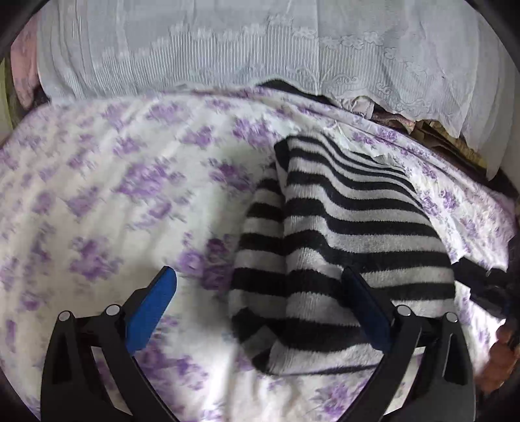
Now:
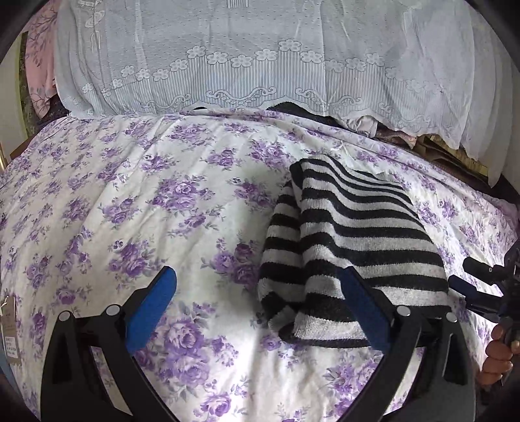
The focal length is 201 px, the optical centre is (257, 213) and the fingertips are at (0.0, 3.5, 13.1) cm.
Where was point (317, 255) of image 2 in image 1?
[304, 263]
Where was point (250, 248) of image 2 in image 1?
[224, 244]
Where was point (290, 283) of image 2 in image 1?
[269, 295]
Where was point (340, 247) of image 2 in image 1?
[334, 248]
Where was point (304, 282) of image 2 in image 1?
[286, 295]
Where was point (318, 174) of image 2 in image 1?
[308, 154]
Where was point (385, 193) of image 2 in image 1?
[386, 178]
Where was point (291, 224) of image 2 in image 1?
[273, 215]
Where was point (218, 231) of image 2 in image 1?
[185, 223]
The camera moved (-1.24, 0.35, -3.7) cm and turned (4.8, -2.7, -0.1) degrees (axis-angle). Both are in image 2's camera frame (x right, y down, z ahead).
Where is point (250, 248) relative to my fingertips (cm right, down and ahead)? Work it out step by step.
Same point in image 1: (224, 244)
Lens distortion: small
Corrected for the turn = (224, 244) rotated by (-4.8, 2.7, 0.1) degrees = (233, 261)
Parallax in x = 233 − 250 = -17 px
Pixels from centre = 233 − 257 = -24 px
Depth = (focal length × move right − pixels from centre × move ahead) / parallax = (201 × (-1.24) − (-24) × (-3.7)) / (-17) = (-249.24 − 88.8) / (-17) = -338.04 / (-17) = 19.9 cm
Right of the camera = (x − centre x) × depth / focal length = (250 − 257) × 19.9 / 201 = -0.7 cm
Down from the camera = (y − centre y) × depth / focal length = (248 − 213) × 19.9 / 201 = 3.5 cm
Offset = (right, down, depth) − fingertips = (-0.7, 3.5, 19.9) − (0.0, 3.5, 13.1) = (-0.7, 0.0, 6.8) cm
Between the fingers? no
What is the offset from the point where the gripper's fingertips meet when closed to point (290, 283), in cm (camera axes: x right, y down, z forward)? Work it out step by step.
Same point in image 1: (269, 295)
Lens distortion: small
Corrected for the turn = (269, 295) rotated by (-4.8, 2.7, 0.1) degrees = (279, 316)
Parallax in y = 316 − 283 = 33 px
Pixels from centre = 316 − 213 = 103 px
Depth = (focal length × move down − pixels from centre × move ahead) / parallax = (201 × 0.35 − 103 × (-3.7)) / 33 = (70.35 − (-381.1)) / 33 = 451.45 / 33 = 13.7 cm
Right of the camera ≈ 2.4 cm
Down from the camera ≈ 5.1 cm
Offset = (right, down, depth) − fingertips = (2.4, 5.1, 13.7) − (0.0, 3.5, 13.1) = (2.4, 1.6, 0.6) cm
Between the fingers? maybe
